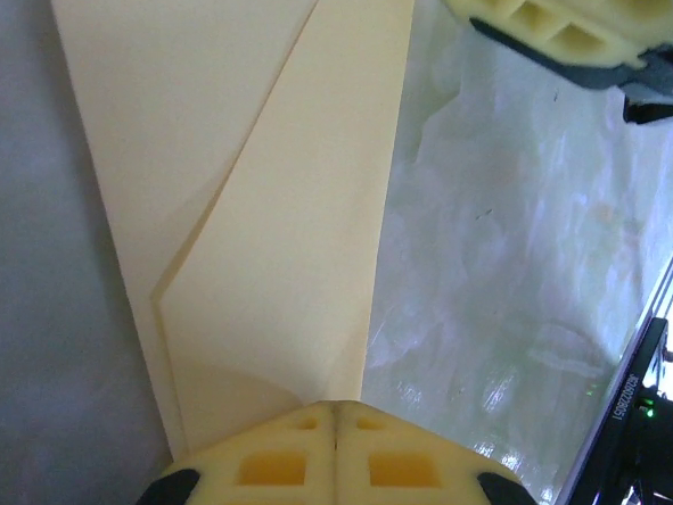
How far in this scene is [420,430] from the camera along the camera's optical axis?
0.077 meters

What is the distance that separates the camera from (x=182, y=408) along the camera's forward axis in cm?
7.2

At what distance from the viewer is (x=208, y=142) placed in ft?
0.229

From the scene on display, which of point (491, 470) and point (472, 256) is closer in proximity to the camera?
point (491, 470)

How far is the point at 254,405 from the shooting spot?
3.25 inches

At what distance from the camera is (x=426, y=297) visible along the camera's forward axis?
0.120 m

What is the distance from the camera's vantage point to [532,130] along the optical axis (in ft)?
0.505

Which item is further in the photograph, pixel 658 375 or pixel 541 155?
pixel 658 375

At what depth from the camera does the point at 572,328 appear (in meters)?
0.215

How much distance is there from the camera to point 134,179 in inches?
2.45

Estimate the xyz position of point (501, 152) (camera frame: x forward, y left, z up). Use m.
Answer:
(0.140, -0.051, 0.031)

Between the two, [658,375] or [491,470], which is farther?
[658,375]

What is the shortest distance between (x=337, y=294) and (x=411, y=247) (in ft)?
0.089

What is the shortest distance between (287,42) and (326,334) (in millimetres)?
57

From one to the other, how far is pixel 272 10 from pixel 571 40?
0.071 meters

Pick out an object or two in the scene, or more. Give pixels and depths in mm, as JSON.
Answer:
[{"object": "creased paper", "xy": [263, 213], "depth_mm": 79}]

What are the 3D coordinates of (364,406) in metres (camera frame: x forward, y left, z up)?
(0.086, -0.006, -0.030)

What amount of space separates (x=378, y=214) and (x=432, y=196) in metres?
0.022
